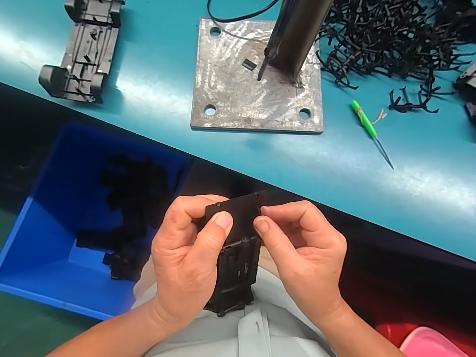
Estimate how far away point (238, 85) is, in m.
0.32
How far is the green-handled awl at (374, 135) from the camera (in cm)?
30.9
